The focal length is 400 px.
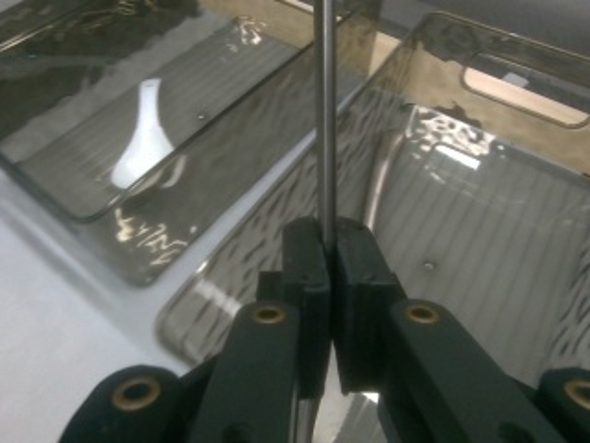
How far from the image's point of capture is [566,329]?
0.210 meters

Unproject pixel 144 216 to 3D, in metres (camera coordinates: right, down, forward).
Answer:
(-0.075, -0.002, 0.198)

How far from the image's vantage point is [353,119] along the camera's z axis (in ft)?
0.764

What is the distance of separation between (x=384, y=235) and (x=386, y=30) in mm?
206

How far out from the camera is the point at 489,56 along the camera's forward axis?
0.262m

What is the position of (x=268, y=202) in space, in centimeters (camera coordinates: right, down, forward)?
(-1.2, -0.9, 18.1)

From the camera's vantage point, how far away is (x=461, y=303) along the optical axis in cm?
23.2

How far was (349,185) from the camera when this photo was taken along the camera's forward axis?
27.7cm

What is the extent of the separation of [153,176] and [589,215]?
10.75 inches

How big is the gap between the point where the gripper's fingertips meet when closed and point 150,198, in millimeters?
114

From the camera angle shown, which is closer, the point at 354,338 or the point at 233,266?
the point at 354,338

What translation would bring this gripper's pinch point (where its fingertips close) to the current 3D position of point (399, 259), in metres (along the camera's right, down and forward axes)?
(0.057, 0.016, 0.134)

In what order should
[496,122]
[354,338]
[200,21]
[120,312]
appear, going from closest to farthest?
1. [354,338]
2. [120,312]
3. [496,122]
4. [200,21]

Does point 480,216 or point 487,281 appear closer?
point 487,281

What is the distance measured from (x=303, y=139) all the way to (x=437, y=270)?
0.133m

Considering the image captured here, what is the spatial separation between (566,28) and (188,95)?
155.2 cm

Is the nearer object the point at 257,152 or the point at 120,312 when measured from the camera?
the point at 120,312

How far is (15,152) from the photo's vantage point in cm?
27.9

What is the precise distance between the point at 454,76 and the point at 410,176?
79 millimetres

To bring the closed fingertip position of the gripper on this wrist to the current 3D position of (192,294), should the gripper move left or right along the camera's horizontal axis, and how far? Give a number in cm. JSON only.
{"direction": "left", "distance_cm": 4.7}

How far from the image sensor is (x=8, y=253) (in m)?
0.249

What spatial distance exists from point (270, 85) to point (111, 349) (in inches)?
6.73

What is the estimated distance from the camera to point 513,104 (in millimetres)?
278

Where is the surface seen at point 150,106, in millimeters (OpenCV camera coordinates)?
(-108, -86, 297)

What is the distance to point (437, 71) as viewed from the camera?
290 mm

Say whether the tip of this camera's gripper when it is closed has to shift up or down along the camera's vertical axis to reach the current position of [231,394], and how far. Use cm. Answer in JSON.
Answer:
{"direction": "down", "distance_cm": 1.6}

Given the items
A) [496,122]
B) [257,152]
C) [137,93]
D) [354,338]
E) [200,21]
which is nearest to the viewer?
[354,338]
